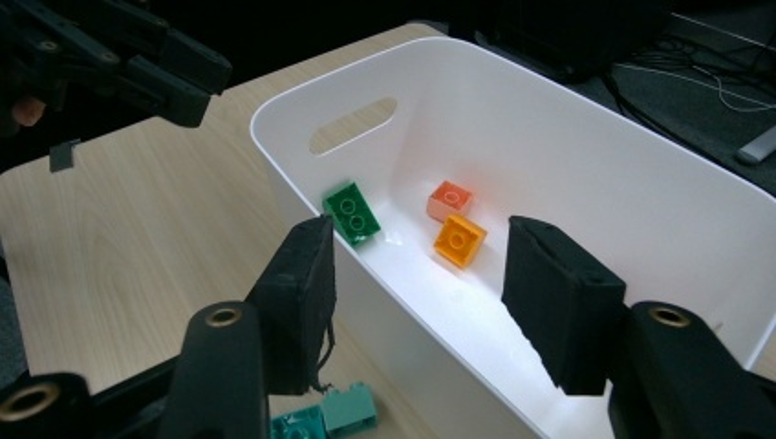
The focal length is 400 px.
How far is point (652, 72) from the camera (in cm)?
174.9
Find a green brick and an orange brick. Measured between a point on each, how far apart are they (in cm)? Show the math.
Green brick: at (354, 213), depth ≈ 33.9 cm
Orange brick: at (460, 240), depth ≈ 33.0 cm
Offset across the image ≈ 9.1 cm
Depth offset = 33.9 - 33.0 = 0.9 cm
Distance = √(offset across the image² + depth offset²) = √(9.1² + 0.9²) = 9.1 cm
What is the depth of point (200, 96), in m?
0.206
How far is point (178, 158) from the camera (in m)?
0.430
